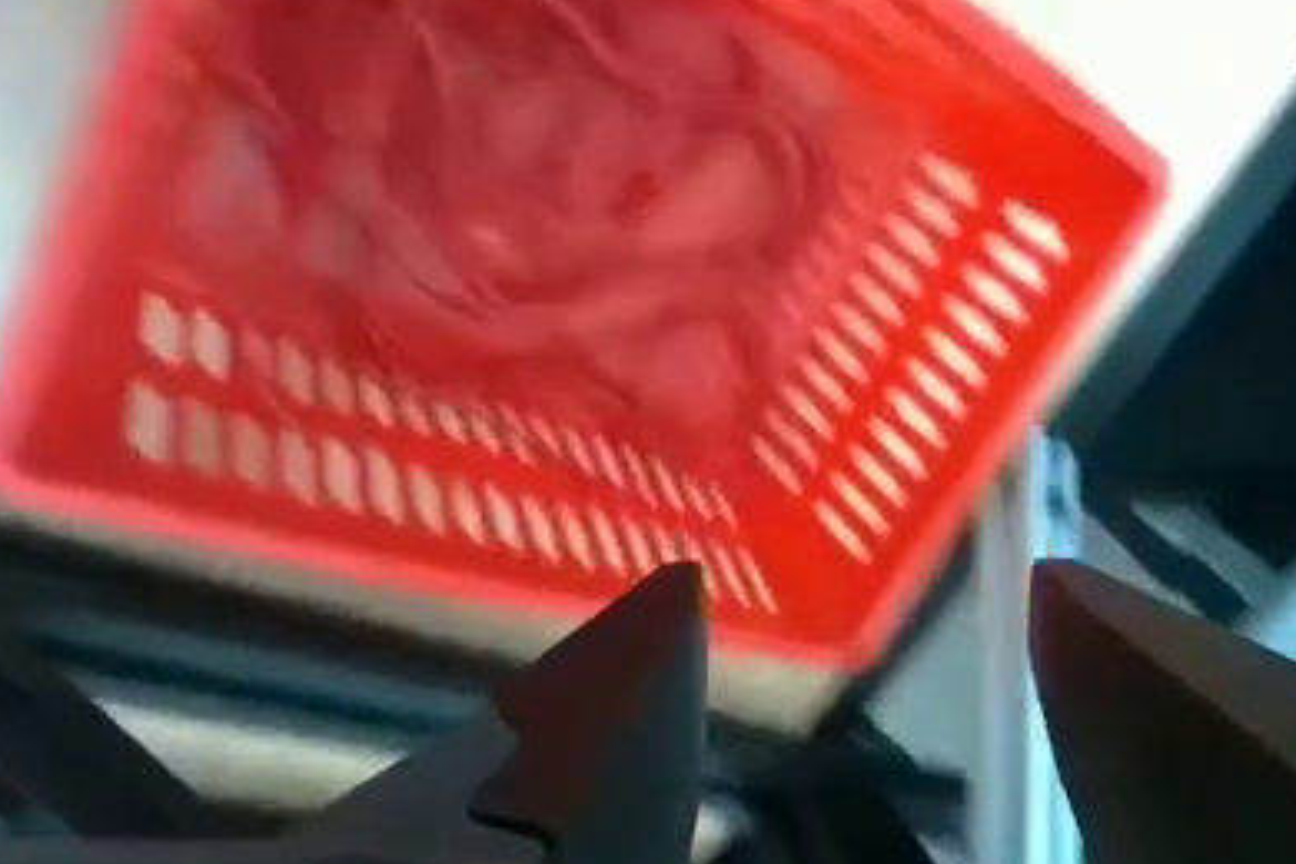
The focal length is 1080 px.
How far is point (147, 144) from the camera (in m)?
0.12
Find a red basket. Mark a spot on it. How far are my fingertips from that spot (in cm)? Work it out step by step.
Where the fingertips would meet: at (863, 617), depth ≈ 11.0 cm
Red basket: at (596, 220), depth ≈ 20.4 cm
Ahead = object depth - fingertip depth = 20.4 - 11.0 = 9.4 cm
Right of the fingertips ≈ -4.2 cm
Down from the fingertips ≈ -5.9 cm
Total distance = sqrt(ahead^2 + right^2 + down^2) = sqrt(9.4^2 + (-4.2)^2 + (-5.9)^2) = 11.9 cm
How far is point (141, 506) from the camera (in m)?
0.14
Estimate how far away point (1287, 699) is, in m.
0.07
